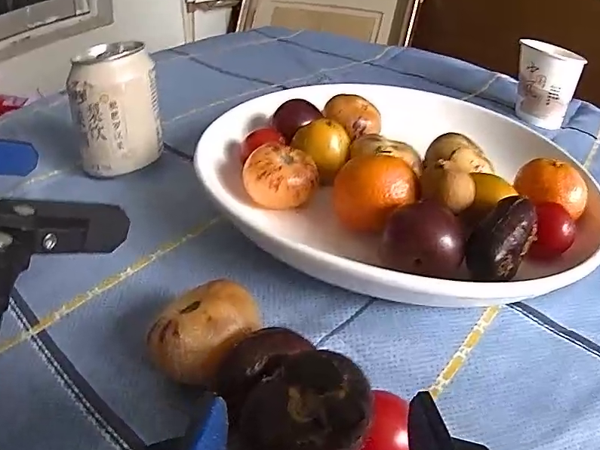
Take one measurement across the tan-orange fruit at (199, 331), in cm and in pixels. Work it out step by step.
True size ≈ 4.5 cm
Edges: (163, 374), (240, 284)
Size in the image = √((240 - 163)² + (374 - 284)²) = 118 px
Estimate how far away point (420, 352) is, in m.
0.198
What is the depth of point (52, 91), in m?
1.136
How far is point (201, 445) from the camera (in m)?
0.097
